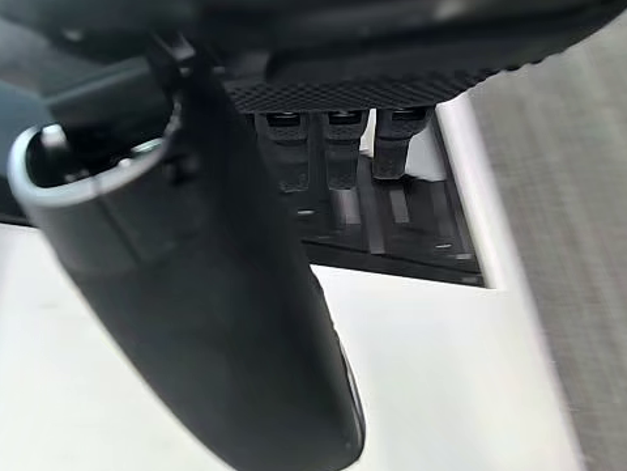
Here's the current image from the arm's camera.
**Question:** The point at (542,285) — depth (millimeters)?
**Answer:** Roughly 621 millimeters

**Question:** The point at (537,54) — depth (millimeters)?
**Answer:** Roughly 58 millimeters

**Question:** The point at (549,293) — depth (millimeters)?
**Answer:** Roughly 612 millimeters

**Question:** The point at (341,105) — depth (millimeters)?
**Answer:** Roughly 77 millimeters

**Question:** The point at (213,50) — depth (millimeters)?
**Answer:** Roughly 53 millimeters

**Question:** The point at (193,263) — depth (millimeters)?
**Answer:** Roughly 52 millimeters

